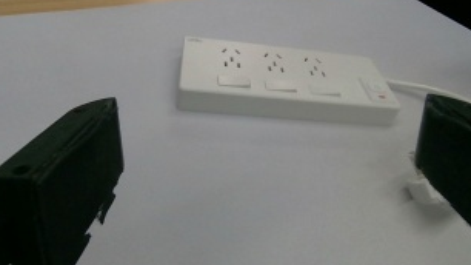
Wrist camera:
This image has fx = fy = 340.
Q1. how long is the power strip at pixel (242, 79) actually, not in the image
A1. about 20.7 centimeters

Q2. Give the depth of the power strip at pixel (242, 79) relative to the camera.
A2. about 30.7 centimeters

